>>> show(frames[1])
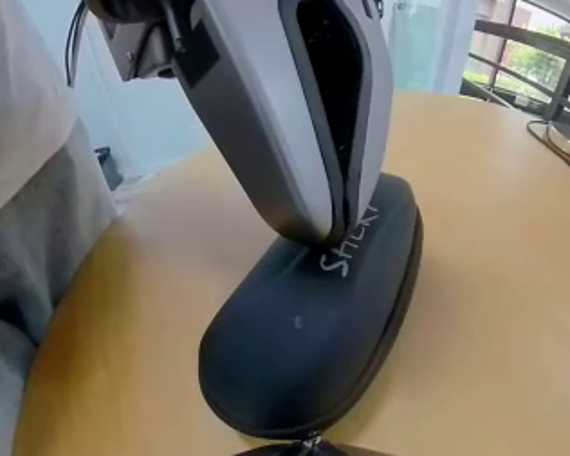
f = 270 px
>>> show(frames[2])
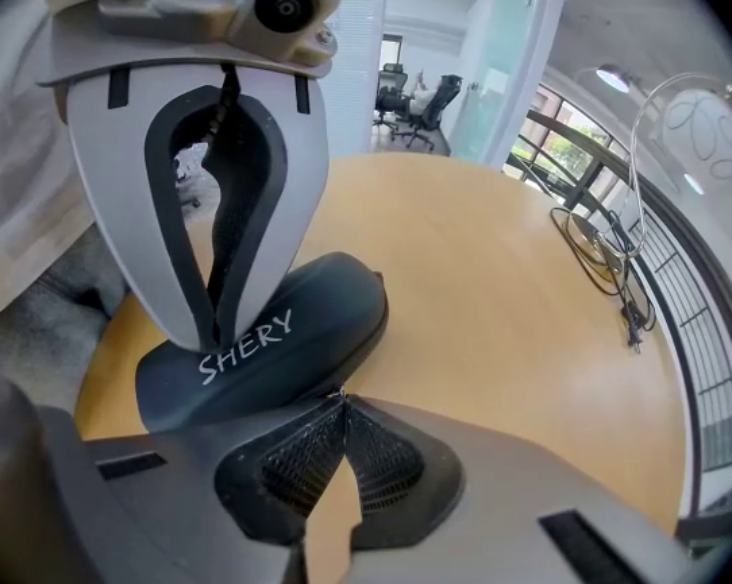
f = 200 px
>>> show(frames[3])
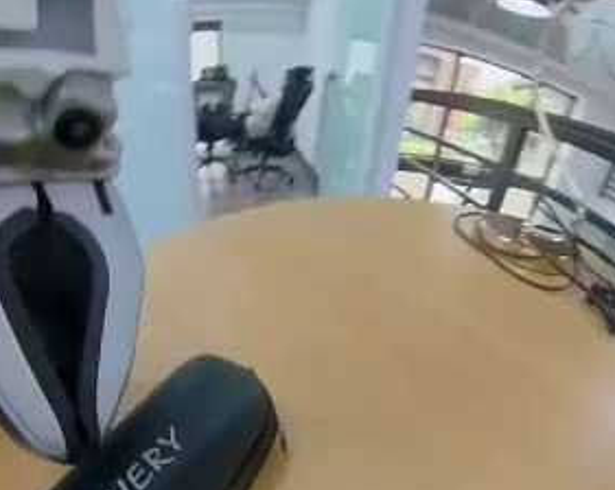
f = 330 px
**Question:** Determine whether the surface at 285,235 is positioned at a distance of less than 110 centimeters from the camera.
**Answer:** yes

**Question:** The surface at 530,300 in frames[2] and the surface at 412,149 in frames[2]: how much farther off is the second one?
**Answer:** about 199.1 centimeters

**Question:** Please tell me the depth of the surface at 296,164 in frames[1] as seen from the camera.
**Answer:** about 7.8 centimeters

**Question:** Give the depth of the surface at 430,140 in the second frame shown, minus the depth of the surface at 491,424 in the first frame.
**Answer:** 230.2 centimeters

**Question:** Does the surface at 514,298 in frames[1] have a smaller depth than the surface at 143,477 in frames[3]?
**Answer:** no

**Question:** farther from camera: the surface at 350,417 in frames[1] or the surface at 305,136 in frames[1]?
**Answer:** the surface at 350,417 in frames[1]

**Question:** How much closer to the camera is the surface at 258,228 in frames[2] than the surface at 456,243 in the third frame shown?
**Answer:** 36.6 centimeters

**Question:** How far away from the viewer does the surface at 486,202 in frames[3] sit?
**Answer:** about 131.5 centimeters

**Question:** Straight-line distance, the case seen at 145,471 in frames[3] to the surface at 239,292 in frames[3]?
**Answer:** about 21.7 centimeters

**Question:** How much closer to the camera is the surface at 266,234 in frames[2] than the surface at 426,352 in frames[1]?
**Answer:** 3.9 centimeters

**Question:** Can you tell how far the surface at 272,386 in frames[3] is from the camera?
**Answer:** about 21.0 centimeters

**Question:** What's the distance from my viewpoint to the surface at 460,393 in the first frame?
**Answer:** about 10.2 centimeters

